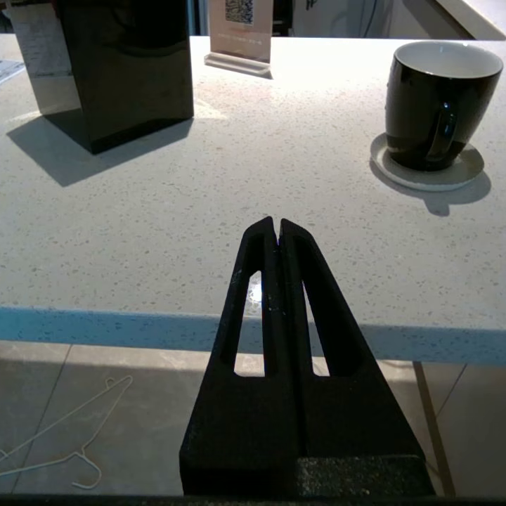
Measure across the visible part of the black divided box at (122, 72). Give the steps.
Real span: about 18.2 cm
Opposite edges: (30, 77), (190, 70)
Span in the image = sqrt((190 - 30)^2 + (77 - 70)^2) = 160 px
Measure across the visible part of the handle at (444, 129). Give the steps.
Real span: about 5.0 cm
Opposite edges: (436, 161), (451, 104)
Span in the image = sqrt((451 - 436)^2 + (161 - 104)^2) = 59 px
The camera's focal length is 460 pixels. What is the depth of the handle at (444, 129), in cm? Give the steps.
Distance from the camera = focal length * real span / span in the image = 460 * 5.0 / 59 = 39.0 cm
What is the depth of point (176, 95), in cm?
51.5
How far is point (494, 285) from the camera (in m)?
0.339
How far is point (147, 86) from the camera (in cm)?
48.3
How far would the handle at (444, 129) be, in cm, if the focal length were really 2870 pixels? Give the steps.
Distance from the camera = focal length * real span / span in the image = 2870 * 5.0 / 59 = 243.2 cm
